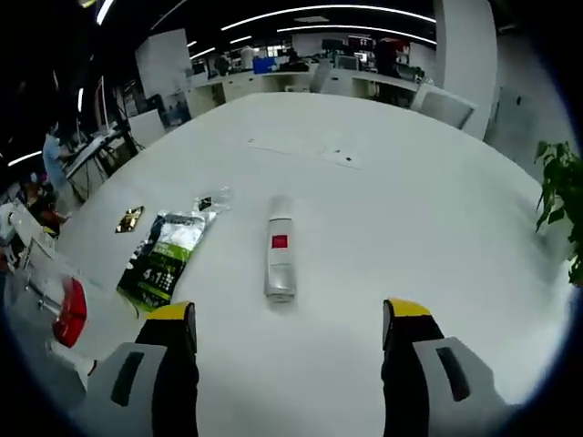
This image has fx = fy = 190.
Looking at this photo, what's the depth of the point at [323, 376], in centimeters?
approx. 12.0cm
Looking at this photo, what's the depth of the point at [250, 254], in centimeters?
approx. 21.3cm
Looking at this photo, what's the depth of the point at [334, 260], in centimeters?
approx. 19.9cm
